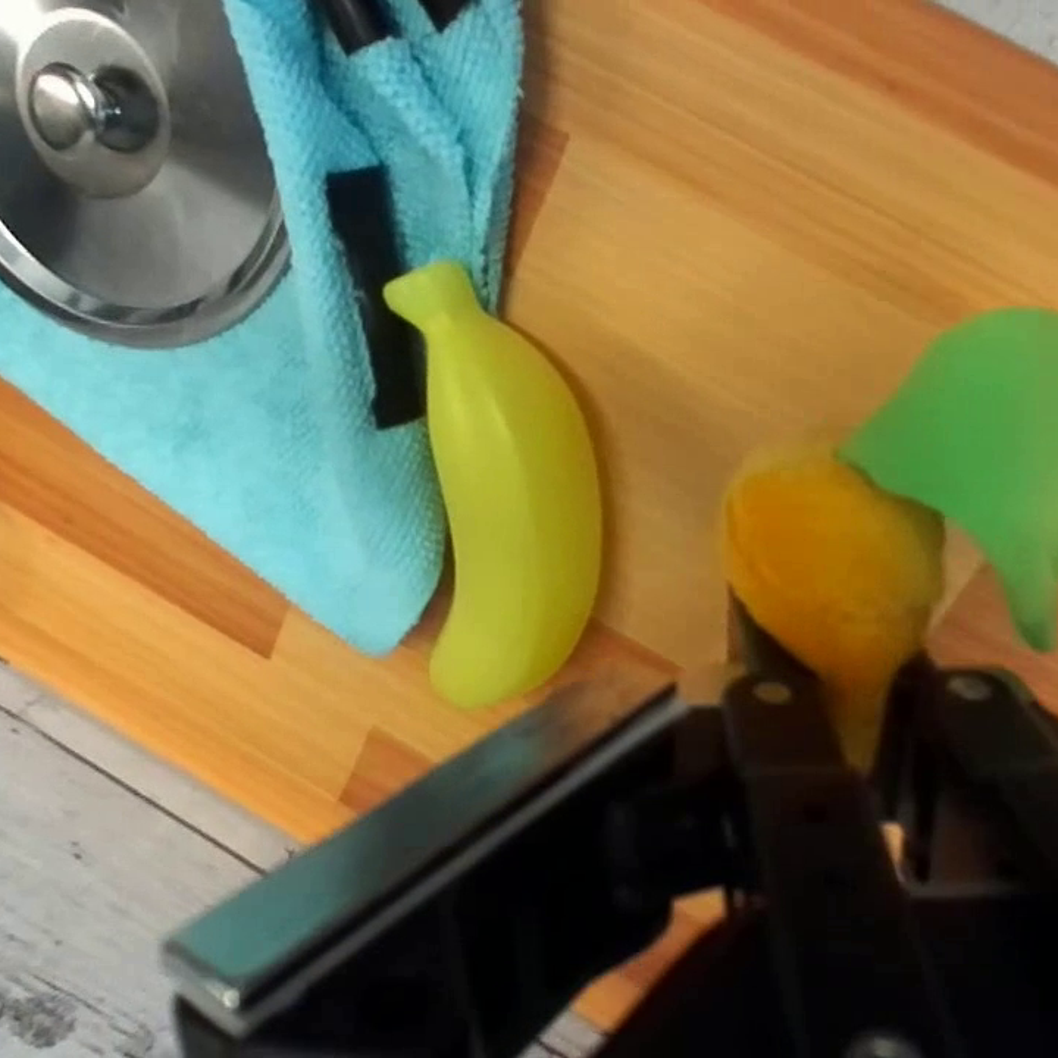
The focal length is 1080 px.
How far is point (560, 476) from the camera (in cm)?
21.0
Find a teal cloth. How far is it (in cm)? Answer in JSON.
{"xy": [141, 418], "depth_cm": 23.9}
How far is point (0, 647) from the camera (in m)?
0.292
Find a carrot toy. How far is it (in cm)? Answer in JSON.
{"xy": [829, 553], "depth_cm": 13.9}
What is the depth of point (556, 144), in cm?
20.2
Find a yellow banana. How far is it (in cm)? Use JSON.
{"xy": [513, 498], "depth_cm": 20.7}
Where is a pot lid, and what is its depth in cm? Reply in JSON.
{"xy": [87, 162], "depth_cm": 22.3}
